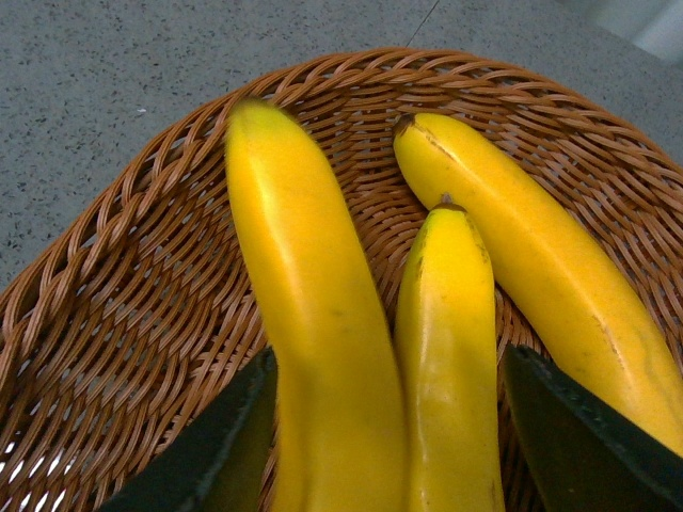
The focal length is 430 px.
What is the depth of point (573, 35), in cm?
32.0
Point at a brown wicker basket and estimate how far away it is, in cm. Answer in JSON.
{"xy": [131, 322], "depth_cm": 14.3}
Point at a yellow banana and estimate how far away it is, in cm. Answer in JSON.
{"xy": [343, 440], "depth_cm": 11.3}
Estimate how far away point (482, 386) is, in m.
0.129
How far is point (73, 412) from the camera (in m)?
0.130
